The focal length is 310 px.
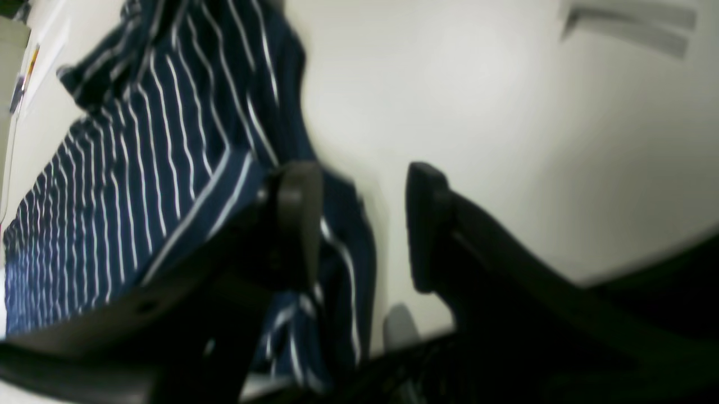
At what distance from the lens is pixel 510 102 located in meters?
0.160

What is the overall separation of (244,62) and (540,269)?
0.924ft

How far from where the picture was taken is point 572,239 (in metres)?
0.139

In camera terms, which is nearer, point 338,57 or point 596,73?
point 596,73

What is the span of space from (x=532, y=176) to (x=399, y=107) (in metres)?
0.086

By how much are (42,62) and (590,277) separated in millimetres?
859

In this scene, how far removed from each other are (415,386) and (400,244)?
0.241 feet

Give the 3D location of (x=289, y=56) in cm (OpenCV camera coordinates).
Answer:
(-5.6, -11.6, 24.4)

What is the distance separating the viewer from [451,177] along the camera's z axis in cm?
17.0

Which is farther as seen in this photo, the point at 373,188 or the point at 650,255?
the point at 373,188

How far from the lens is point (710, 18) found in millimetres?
126

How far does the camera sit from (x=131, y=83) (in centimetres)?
36.1

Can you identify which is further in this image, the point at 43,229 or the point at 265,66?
the point at 43,229

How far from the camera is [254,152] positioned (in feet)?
0.810

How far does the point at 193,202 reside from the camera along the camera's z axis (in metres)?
0.274

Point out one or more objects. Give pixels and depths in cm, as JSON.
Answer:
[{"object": "shirt", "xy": [141, 157], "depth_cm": 33.0}]

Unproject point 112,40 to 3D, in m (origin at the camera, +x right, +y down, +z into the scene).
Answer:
(-0.313, -0.205, 0.384)

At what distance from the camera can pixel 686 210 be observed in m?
0.122
